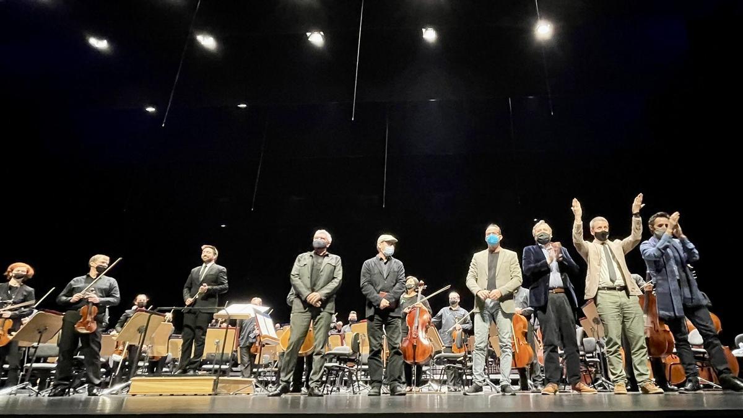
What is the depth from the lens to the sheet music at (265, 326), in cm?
509.0
